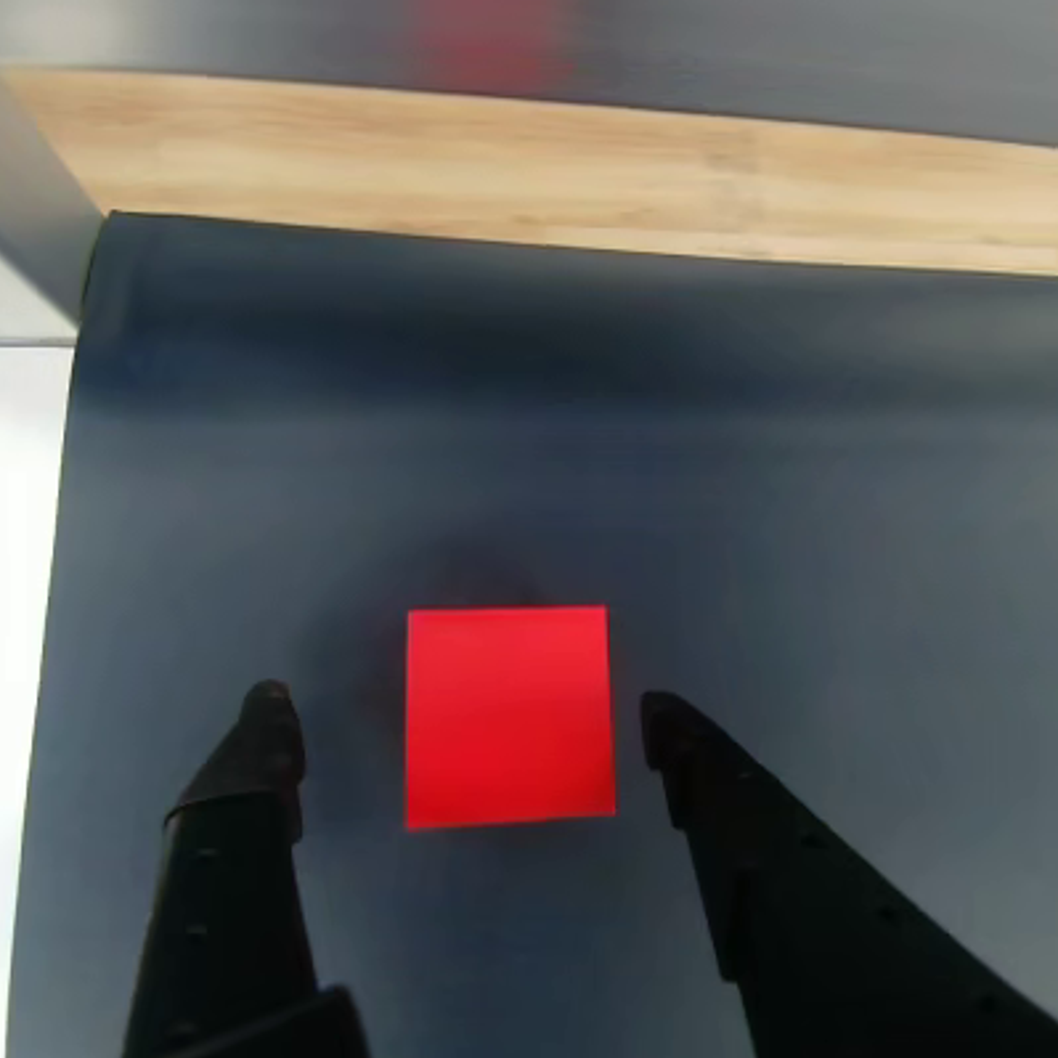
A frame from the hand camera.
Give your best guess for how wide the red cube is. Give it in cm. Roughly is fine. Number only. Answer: 3
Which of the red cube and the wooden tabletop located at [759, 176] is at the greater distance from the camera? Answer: wooden tabletop
